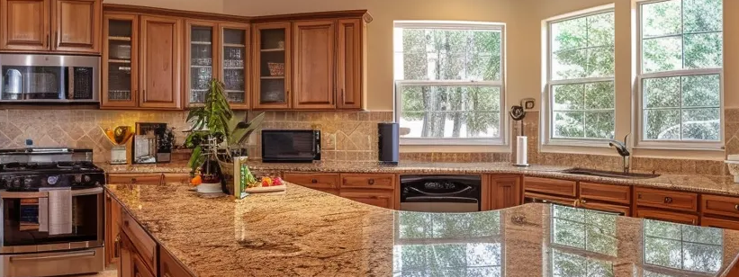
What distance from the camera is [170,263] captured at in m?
1.86

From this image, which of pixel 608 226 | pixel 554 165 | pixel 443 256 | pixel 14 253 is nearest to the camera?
pixel 443 256

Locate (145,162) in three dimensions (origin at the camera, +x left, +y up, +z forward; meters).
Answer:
(1.82, -0.20, 5.05)

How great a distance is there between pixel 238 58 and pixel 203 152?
2.45 m

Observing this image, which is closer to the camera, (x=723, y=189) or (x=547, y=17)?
(x=723, y=189)

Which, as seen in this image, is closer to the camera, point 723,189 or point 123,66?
point 723,189

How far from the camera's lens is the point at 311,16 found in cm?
509

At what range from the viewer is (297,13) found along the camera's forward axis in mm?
5188

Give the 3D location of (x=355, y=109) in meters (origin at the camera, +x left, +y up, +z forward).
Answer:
(0.12, 0.23, 5.13)

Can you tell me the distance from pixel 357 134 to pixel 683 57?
2540mm

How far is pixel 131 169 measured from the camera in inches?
182

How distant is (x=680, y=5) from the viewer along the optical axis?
14.6 feet

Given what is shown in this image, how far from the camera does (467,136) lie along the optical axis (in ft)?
18.0

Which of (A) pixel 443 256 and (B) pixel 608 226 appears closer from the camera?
(A) pixel 443 256

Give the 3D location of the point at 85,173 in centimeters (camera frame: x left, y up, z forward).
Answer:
(203, -25, 442)

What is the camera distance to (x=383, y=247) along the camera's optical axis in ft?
5.54

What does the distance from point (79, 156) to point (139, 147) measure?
1.48ft

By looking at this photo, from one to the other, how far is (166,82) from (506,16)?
291cm

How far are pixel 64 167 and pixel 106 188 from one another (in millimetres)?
1434

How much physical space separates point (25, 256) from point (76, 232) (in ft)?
1.14

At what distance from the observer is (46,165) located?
4655 millimetres

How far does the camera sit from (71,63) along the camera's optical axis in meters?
4.61

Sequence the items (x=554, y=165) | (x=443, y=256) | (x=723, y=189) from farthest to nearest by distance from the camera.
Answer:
1. (x=554, y=165)
2. (x=723, y=189)
3. (x=443, y=256)
